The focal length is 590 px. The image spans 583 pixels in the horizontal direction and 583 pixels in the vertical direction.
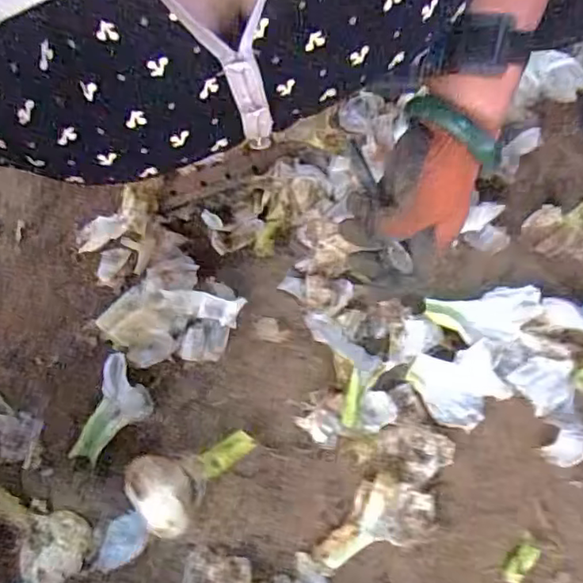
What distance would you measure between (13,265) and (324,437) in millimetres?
373

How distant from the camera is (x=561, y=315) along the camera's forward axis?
22.40 inches

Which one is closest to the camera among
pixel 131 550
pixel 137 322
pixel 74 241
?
pixel 131 550

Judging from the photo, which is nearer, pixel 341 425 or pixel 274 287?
pixel 341 425

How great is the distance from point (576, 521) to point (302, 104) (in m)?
0.406

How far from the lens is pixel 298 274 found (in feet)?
1.946

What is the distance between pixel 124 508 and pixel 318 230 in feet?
1.061

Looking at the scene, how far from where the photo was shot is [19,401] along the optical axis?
1.742 feet

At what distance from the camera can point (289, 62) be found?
0.276 meters

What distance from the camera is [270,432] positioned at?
1.718 ft

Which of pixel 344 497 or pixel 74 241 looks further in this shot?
pixel 74 241

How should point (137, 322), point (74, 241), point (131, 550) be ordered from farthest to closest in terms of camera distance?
point (74, 241) → point (137, 322) → point (131, 550)

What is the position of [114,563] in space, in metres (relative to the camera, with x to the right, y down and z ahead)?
(-0.144, 0.221, 0.465)

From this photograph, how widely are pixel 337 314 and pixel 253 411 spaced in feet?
0.397

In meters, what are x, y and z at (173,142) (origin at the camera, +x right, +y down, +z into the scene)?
(-0.059, -0.073, 0.287)

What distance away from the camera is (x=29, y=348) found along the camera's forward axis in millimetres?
558

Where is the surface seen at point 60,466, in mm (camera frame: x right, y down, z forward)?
(-204, 155, 502)

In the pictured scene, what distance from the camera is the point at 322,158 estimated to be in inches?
25.13

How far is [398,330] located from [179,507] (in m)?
0.252

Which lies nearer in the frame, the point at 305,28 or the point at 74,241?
the point at 305,28

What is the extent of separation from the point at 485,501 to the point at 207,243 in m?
0.348

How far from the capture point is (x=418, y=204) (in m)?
0.400

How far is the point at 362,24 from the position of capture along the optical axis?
26.9cm
